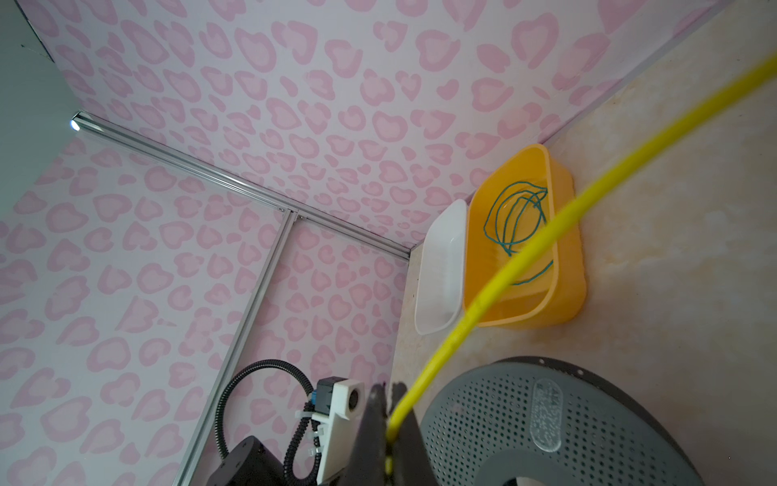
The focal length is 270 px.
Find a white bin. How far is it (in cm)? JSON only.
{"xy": [441, 273], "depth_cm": 61.4}
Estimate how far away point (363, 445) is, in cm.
6.7
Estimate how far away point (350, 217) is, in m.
0.852
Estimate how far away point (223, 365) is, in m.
0.631
